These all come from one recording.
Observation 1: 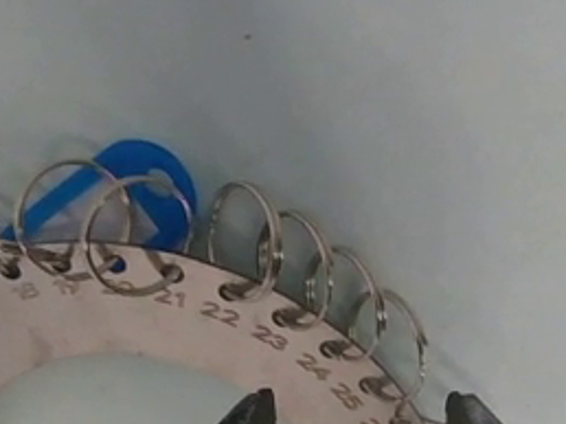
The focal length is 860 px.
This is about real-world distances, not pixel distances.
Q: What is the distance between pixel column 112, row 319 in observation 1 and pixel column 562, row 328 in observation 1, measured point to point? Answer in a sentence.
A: The distance of pixel column 112, row 319 in observation 1 from pixel column 562, row 328 in observation 1 is about 9.1 cm.
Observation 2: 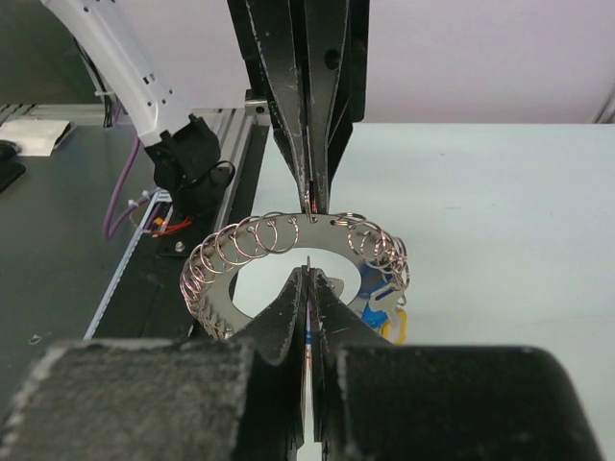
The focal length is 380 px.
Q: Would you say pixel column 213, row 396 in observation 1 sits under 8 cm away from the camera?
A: No.
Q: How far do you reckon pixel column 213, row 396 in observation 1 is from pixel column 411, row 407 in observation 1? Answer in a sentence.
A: The estimated distance from pixel column 411, row 407 in observation 1 to pixel column 213, row 396 in observation 1 is 4.5 cm.
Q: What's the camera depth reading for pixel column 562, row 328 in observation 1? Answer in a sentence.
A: The camera's distance to pixel column 562, row 328 in observation 1 comes out to 16.3 cm.
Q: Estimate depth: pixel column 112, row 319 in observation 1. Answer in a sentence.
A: The estimated depth of pixel column 112, row 319 in observation 1 from the camera is 17.9 cm.
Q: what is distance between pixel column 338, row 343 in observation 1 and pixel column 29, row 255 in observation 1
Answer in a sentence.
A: A straight line from pixel column 338, row 343 in observation 1 to pixel column 29, row 255 in observation 1 would be 6.1 cm long.
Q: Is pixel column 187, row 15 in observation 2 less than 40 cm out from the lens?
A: No.
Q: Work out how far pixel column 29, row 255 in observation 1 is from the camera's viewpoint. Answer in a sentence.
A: Pixel column 29, row 255 in observation 1 sits 16.5 cm from the camera.
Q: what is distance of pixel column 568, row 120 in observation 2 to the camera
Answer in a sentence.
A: The z-distance from the camera to pixel column 568, row 120 in observation 2 is 78.3 cm.
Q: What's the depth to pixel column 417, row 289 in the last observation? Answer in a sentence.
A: In camera coordinates, pixel column 417, row 289 in the last observation has a depth of 48.6 cm.
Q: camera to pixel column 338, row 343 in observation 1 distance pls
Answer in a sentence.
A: Pixel column 338, row 343 in observation 1 sits 17.0 cm from the camera.
